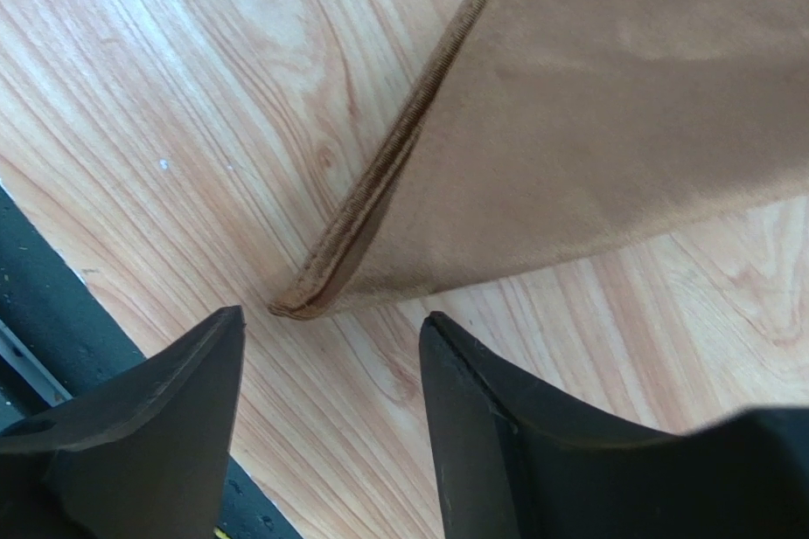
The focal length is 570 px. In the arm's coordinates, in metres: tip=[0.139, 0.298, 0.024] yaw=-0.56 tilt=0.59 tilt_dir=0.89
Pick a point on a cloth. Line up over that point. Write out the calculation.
Cloth: at (655, 91)
Going straight down, the gripper lands at: (327, 313)
Gap right in the image ≈ 0.085 m
Gap up in the image ≈ 0.059 m
Image right, in the arm's axes = (cos(yaw), sin(yaw)) = (cos(-0.56), sin(-0.56)) = (0.847, -0.531)
Image up, in the arm's axes = (-sin(yaw), cos(yaw)) = (0.531, 0.847)
Move = gap right × image right + gap up × image up = 0.085 × (0.847, -0.531) + 0.059 × (0.531, 0.847) = (0.103, 0.005) m
Target = tip + move = (0.139, 0.298) + (0.103, 0.005) = (0.242, 0.303) m
Length of the move = √(0.103² + 0.005²) = 0.103 m
Lined up before moving (within 0.02 m)? 0.103 ≥ 0.02, so no
